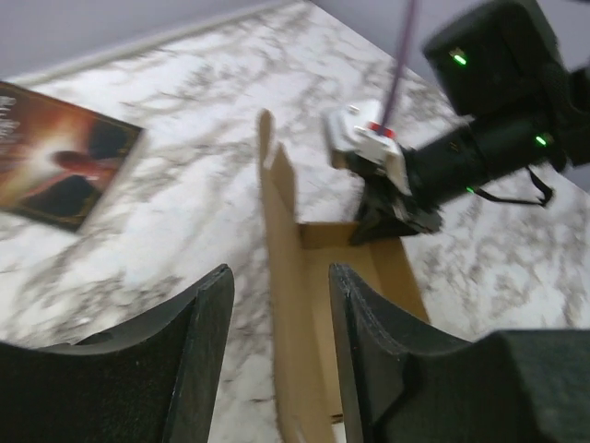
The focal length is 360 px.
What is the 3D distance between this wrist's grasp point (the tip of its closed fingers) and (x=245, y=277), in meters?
0.230

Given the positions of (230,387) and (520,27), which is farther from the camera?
(230,387)

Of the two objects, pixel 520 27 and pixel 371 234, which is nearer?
pixel 520 27

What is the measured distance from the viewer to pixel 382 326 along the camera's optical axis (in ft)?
0.270

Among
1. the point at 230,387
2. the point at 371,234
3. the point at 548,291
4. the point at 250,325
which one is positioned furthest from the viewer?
the point at 548,291

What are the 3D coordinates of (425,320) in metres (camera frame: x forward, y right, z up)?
(0.345, 0.122, -0.090)

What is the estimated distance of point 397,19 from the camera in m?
0.667

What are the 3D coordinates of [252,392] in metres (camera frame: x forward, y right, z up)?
(0.315, -0.040, -0.145)

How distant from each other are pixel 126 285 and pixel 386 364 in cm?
33.4

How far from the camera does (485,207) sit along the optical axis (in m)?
0.503

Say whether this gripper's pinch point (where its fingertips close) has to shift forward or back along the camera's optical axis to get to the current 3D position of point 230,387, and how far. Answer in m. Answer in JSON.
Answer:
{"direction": "forward", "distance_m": 0.164}

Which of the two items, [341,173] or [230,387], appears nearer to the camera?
[230,387]

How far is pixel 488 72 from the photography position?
0.795ft

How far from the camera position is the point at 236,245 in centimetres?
38.9

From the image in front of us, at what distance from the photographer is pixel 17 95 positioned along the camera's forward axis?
412mm

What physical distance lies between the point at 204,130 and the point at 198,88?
86mm

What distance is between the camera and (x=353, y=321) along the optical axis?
9.4 centimetres

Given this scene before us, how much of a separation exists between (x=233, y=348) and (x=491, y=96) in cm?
29.2

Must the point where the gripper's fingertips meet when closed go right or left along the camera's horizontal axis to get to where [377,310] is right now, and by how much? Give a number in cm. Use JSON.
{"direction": "right", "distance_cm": 2.8}

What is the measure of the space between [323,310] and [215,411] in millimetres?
134

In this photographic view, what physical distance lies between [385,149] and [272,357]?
213mm

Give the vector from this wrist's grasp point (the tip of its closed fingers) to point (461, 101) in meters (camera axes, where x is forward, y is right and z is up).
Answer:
(0.111, 0.125, 0.108)

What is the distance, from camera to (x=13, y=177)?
0.367 meters

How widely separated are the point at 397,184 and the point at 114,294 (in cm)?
27.2

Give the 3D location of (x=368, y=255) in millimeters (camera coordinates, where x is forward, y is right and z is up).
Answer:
(411, 79, -33)

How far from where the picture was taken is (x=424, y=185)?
299 mm

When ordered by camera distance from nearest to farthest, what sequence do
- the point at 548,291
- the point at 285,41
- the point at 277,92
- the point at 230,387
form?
the point at 230,387
the point at 548,291
the point at 277,92
the point at 285,41
